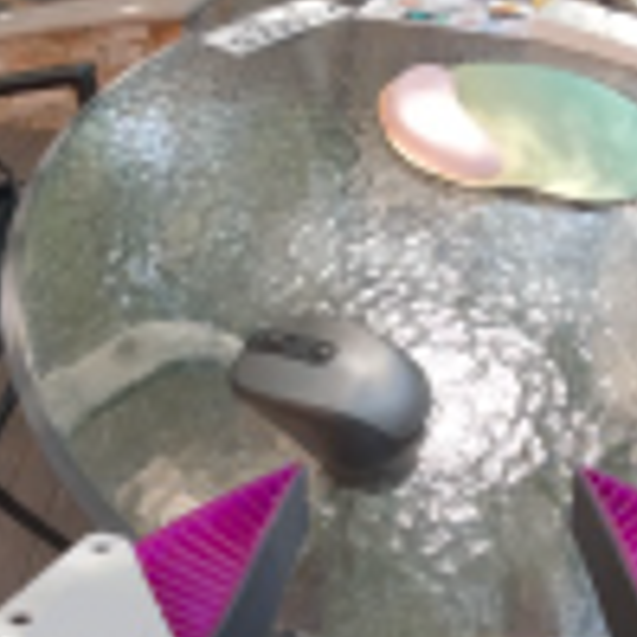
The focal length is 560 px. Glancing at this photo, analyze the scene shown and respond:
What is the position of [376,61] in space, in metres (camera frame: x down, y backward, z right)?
(-0.249, -0.506, 0.049)

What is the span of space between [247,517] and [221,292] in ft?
0.638

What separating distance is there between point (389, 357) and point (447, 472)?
0.183ft

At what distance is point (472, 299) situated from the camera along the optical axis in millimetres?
296

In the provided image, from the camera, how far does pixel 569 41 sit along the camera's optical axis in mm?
524

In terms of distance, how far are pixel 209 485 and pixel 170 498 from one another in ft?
0.062

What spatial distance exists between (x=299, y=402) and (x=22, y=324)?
0.619 ft

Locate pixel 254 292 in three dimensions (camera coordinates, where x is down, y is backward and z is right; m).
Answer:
(-0.014, -0.311, -0.036)

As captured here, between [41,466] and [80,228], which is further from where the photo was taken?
[41,466]

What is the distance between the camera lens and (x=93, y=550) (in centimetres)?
10.9

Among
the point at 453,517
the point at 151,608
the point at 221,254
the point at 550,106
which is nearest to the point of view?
the point at 151,608

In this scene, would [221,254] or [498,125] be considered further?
[498,125]

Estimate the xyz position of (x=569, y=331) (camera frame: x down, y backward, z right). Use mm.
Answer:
(8, -275, 130)

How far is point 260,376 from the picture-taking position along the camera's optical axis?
9.77 inches

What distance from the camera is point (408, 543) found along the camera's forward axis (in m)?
0.212

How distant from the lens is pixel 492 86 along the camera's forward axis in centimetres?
45.7

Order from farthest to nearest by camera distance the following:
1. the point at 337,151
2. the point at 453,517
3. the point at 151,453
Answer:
1. the point at 337,151
2. the point at 151,453
3. the point at 453,517

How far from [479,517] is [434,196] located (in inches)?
8.55

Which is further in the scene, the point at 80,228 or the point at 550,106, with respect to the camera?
the point at 550,106

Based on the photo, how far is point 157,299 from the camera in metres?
0.312

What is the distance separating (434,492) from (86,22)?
1.976 meters

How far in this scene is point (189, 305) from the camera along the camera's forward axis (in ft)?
1.010

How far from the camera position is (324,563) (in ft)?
0.688
